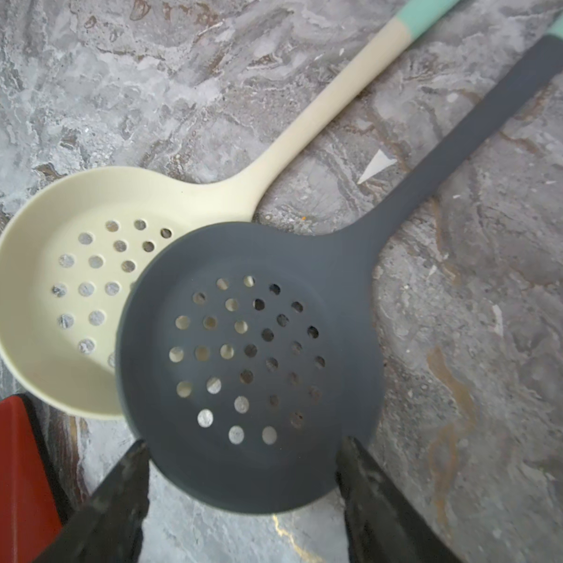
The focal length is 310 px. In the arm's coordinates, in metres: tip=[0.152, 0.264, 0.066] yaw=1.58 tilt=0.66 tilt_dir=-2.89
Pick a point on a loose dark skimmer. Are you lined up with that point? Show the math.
Loose dark skimmer: pixel (250, 361)
Spot straight below the gripper: (259, 438)
Error right in the image ≈ -0.005 m
Error up in the image ≈ 0.025 m
Image right, in the arm's axes = (cos(yaw), sin(yaw)) = (cos(1.58), sin(1.58)) = (-0.009, 1.000)
Image up, in the arm's axes = (-sin(yaw), cos(yaw)) = (-1.000, -0.009)
Move = error right × image right + error up × image up = -0.005 × (-0.009, 1.000) + 0.025 × (-1.000, -0.009) = (-0.025, -0.005) m
Target = tip + move = (0.152, 0.264) + (-0.025, -0.005) = (0.127, 0.259) m
Length of the move = √((-0.025)² + (-0.005)²) = 0.025 m
Lined up (within 0.02 m)? 0.025 ≥ 0.02, so no
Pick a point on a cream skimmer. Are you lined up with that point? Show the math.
Cream skimmer: pixel (59, 292)
Spot straight below the gripper: (259, 438)
Error right in the image ≈ -0.088 m
Error up in the image ≈ 0.052 m
Image right, in the arm's axes = (cos(yaw), sin(yaw)) = (cos(1.58), sin(1.58)) = (-0.009, 1.000)
Image up, in the arm's axes = (-sin(yaw), cos(yaw)) = (-1.000, -0.009)
Move = error right × image right + error up × image up = -0.088 × (-0.009, 1.000) + 0.052 × (-1.000, -0.009) = (-0.051, -0.088) m
Target = tip + move = (0.152, 0.264) + (-0.051, -0.088) = (0.101, 0.176) m
Length of the move = √((-0.051)² + (-0.088)²) = 0.102 m
Lined up (within 0.02 m)? 0.102 ≥ 0.02, so no
